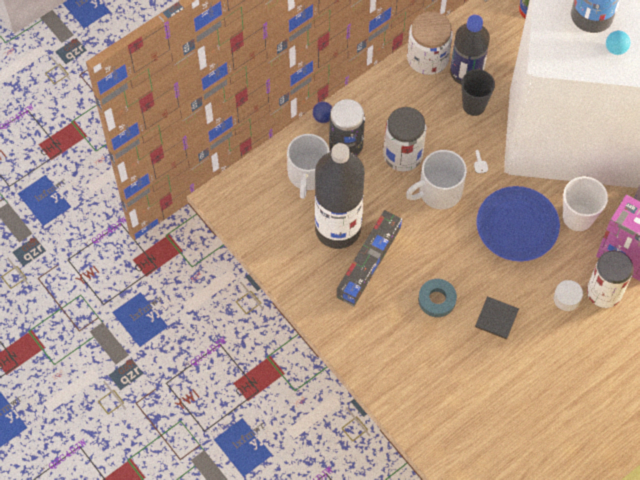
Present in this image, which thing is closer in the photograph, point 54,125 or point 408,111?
point 408,111

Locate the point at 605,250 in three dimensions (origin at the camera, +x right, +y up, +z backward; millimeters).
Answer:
(530, -19, -2934)

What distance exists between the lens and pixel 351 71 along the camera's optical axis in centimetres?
381.0

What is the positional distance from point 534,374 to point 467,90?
586mm

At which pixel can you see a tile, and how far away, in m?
(497,317), 2.914 m

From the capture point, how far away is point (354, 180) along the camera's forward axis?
276.3cm

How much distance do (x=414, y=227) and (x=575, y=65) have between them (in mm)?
472

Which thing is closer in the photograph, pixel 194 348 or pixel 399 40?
pixel 194 348

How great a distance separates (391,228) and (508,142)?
28.5 centimetres

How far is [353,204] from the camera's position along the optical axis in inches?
111.19

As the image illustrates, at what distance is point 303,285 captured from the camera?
2.950m

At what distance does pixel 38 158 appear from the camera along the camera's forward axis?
381.2 cm

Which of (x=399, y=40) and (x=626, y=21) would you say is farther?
(x=399, y=40)

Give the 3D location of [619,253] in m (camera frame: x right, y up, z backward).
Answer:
(0.539, -0.024, -2.845)

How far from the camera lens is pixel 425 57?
3076 millimetres

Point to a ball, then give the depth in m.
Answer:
[322, 112], 3.058 m

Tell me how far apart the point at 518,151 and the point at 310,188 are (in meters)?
0.401

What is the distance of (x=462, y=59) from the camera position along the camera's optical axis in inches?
120.00

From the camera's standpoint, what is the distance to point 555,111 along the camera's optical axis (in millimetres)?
2810
